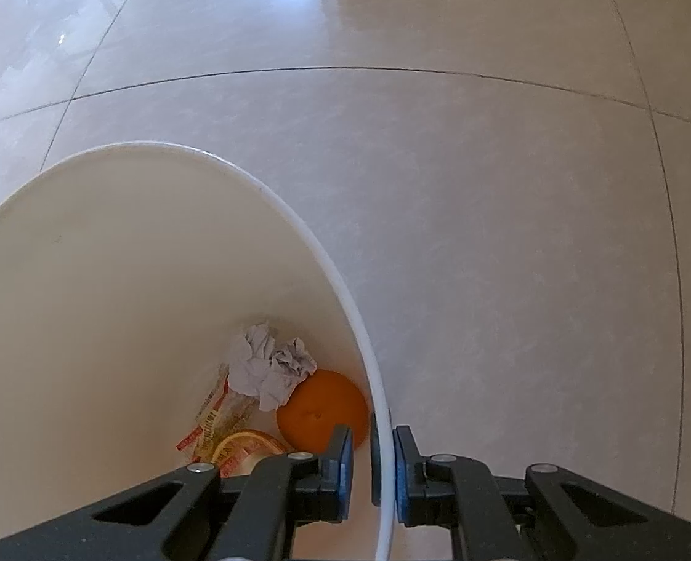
Query: Which one is more in the foreground, the point at [667, 130] or the point at [91, 93]?
Result: The point at [667, 130]
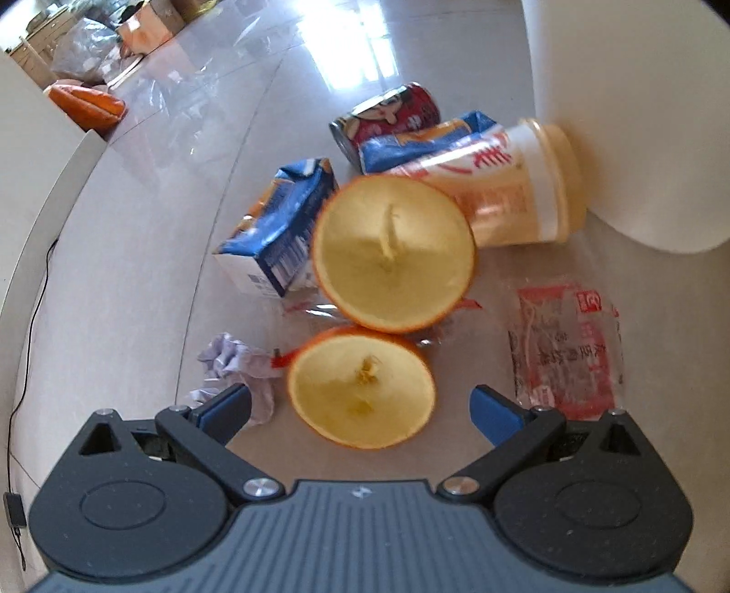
Query: Which one is more in the foreground, the point at [134, 220] or the point at [558, 393]?
Result: The point at [558, 393]
